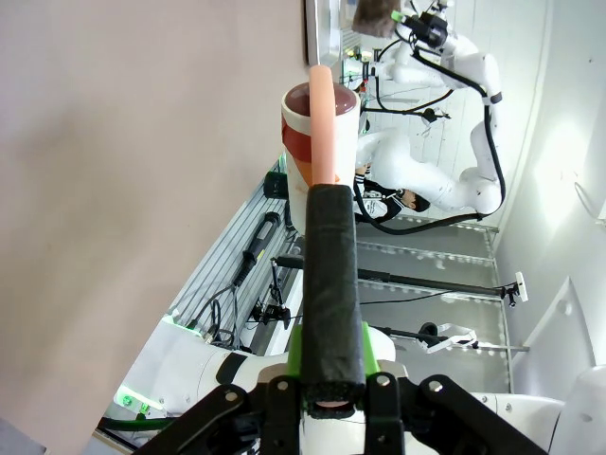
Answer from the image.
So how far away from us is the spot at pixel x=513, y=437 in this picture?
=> Around 68 millimeters
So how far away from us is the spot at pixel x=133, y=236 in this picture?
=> Around 287 millimeters
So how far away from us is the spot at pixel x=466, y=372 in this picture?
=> Around 2788 millimeters
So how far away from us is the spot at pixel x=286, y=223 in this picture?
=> Around 1223 millimeters
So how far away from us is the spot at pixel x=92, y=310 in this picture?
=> Around 242 millimeters
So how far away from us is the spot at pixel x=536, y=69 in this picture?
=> Around 2798 millimeters
